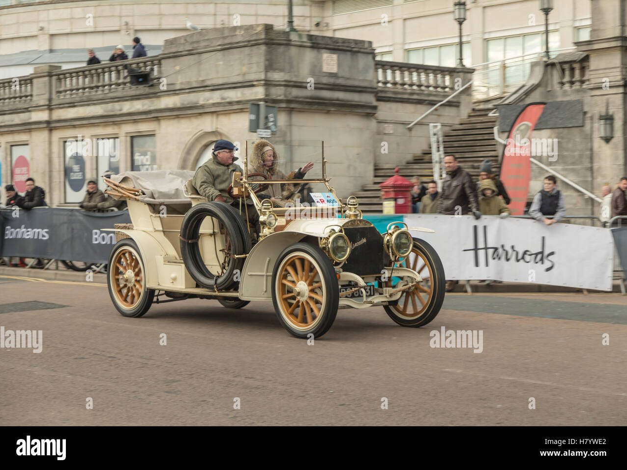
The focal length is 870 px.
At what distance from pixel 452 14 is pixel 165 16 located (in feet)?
43.8

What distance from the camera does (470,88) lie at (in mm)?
27700

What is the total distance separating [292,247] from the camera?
872 centimetres

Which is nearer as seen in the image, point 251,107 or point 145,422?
point 145,422

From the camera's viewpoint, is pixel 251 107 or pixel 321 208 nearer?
pixel 321 208

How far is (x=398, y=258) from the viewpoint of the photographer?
9213mm

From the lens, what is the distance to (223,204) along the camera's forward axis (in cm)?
937

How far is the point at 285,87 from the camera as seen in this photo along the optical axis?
21.9 m

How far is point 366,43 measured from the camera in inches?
935

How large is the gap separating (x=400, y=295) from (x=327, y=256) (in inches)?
46.8

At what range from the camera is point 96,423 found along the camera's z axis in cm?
559

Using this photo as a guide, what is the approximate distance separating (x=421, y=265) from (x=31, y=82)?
2368 centimetres

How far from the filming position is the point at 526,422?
552cm

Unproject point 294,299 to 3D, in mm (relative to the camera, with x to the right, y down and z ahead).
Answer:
(-198, 669, 9023)

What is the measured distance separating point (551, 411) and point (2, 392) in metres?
4.02

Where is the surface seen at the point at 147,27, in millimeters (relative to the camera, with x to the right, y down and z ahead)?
(-7846, -9784, 41168)

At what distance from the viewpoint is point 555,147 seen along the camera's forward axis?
20.5 m

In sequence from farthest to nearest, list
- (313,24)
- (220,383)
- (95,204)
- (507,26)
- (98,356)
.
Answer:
(313,24) → (507,26) → (95,204) → (98,356) → (220,383)

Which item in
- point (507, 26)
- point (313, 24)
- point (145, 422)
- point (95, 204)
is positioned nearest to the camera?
point (145, 422)

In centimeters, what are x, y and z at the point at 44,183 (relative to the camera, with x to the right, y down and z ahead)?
(-904, -174, 2924)

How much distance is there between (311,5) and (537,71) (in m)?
23.2

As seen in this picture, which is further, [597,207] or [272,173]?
[597,207]

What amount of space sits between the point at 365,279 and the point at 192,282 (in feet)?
6.99
